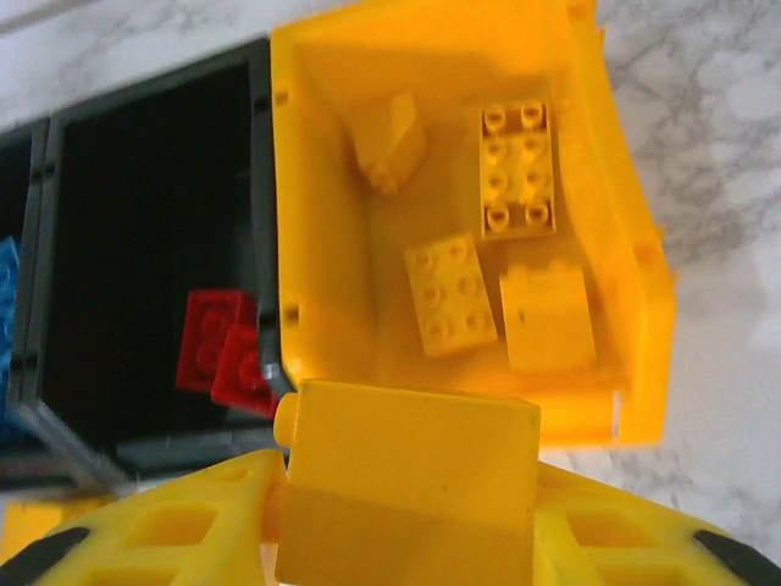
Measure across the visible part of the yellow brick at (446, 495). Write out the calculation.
Real size: about 3.7 cm
Edges: (287, 481), (533, 503)
Size in pixels = sqrt((533 - 287)^2 + (503 - 481)^2) = 247 px
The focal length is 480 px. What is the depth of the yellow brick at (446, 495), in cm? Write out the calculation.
Distance = focal length * real size / size in pixels = 480 * 3.7 / 247 = 7.2 cm
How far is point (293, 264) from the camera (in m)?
0.171
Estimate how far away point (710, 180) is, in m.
0.209
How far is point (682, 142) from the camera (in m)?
0.217
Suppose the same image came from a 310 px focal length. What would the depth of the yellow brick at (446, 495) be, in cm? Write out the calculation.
Distance = focal length * real size / size in pixels = 310 * 3.7 / 247 = 4.6 cm
